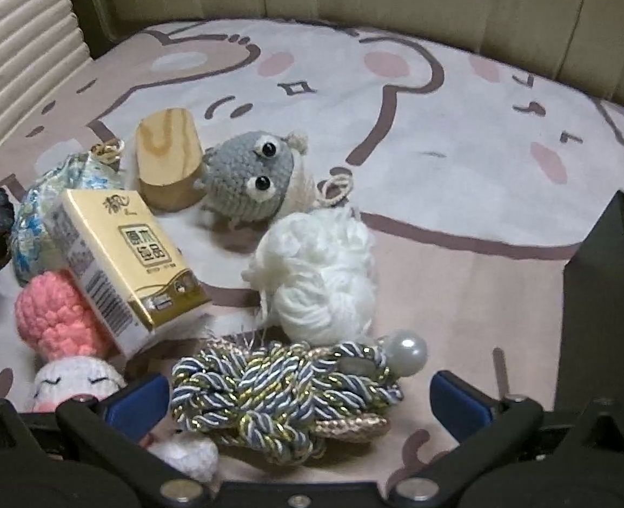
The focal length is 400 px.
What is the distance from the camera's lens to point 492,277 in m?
0.21

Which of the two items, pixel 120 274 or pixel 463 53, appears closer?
pixel 120 274

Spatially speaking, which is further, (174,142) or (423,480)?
(174,142)

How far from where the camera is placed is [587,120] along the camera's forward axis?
309 millimetres

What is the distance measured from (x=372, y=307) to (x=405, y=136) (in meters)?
0.16

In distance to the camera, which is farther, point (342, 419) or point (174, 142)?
point (174, 142)

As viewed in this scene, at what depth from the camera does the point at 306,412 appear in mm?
116

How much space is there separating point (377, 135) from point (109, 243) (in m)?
0.20

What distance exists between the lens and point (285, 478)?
15.0cm

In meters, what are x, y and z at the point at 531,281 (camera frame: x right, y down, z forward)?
(0.128, 0.015, 0.211)

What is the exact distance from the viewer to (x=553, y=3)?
0.29m

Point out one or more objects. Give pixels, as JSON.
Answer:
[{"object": "pearl bead", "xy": [407, 353]}]

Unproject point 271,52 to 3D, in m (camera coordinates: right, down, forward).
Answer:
(-0.040, -0.201, 0.367)

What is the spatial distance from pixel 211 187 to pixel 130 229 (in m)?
0.06

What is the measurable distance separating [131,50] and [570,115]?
0.49 metres

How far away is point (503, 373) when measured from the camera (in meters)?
0.18

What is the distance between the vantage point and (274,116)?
0.30 meters

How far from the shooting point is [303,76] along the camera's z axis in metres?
0.34
